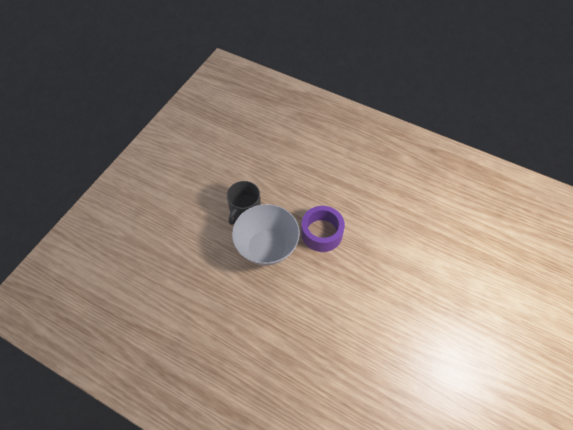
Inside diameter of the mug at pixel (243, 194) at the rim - 7.6 cm
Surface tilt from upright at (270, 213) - 22°
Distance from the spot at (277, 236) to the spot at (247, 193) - 14.2 cm
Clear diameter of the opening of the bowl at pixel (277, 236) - 15.1 cm
